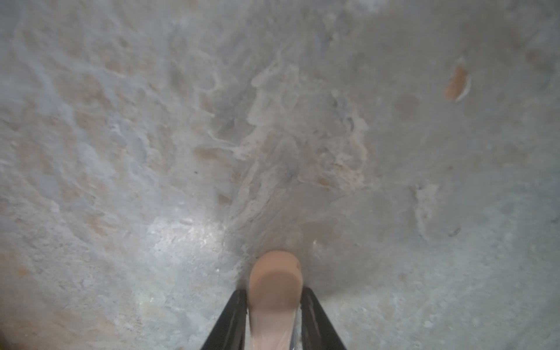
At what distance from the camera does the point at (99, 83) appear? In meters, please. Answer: 0.065 meters.
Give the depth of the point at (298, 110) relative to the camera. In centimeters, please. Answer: 6.7 centimeters.
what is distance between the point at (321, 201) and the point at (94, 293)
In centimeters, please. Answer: 11.8 centimeters.
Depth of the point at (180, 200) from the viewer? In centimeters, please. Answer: 7.9 centimeters.
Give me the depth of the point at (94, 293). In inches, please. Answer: 3.8 inches.
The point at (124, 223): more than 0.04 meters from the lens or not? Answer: Yes.
